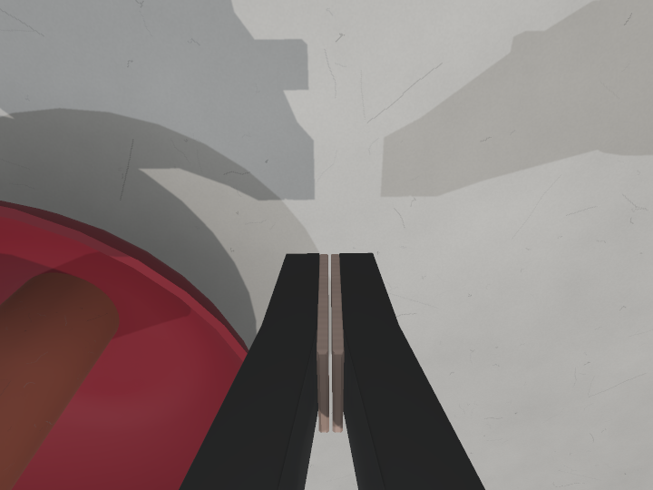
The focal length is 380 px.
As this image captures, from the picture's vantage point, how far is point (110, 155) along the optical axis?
0.127 metres

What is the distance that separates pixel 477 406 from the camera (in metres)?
0.194

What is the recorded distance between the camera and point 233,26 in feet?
0.354

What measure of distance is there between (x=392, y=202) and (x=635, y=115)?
80 mm

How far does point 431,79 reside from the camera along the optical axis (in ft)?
0.377

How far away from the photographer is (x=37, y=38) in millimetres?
109

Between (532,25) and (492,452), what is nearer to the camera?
(532,25)

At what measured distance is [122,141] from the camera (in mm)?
124

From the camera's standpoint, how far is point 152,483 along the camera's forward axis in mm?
181

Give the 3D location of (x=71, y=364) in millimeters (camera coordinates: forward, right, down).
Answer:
(128, -85, 40)

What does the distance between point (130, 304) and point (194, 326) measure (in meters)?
0.027

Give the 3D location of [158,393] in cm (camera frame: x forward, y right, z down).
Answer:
(18.1, -8.0, 7.0)

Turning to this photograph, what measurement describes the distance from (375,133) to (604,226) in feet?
0.304

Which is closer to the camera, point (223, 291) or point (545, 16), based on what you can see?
point (545, 16)

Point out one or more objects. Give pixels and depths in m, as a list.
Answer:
- cylinder [45,359]: 0.120 m
- bowl [141,367]: 0.173 m

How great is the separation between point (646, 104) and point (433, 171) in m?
0.066

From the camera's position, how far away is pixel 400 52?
11.1 cm

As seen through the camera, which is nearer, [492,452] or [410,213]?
[410,213]
